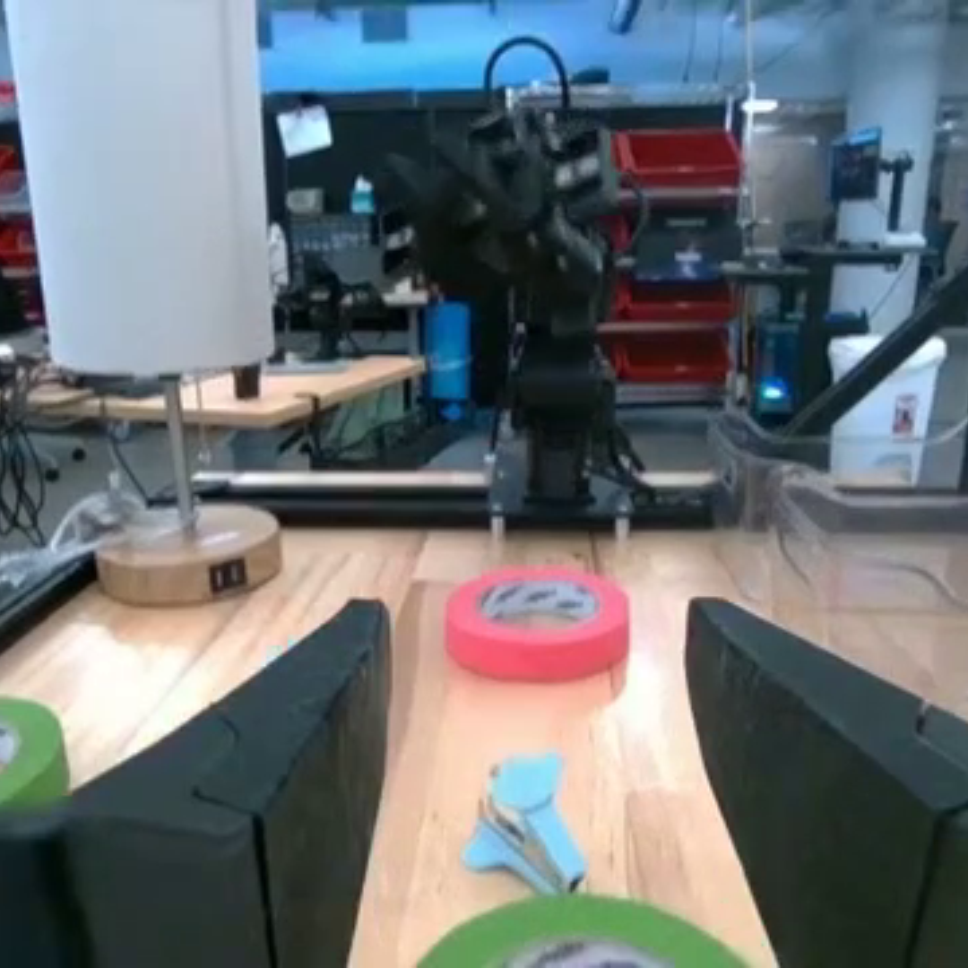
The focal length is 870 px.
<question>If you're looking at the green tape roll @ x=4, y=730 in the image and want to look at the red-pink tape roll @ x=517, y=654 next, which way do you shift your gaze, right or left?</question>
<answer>right</answer>
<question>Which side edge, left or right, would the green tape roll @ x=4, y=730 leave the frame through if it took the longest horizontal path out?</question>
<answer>right</answer>
